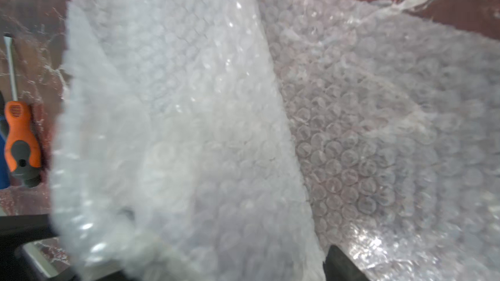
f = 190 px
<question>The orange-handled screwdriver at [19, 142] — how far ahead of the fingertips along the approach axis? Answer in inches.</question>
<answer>The orange-handled screwdriver at [19, 142] is 6.6 inches ahead.</answer>
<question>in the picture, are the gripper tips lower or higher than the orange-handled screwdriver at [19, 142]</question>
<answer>The gripper tips are lower in the picture.</answer>
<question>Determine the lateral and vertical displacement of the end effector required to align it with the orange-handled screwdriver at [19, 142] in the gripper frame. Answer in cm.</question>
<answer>Go 30.8 centimeters to the left and 2.5 centimeters down.</answer>
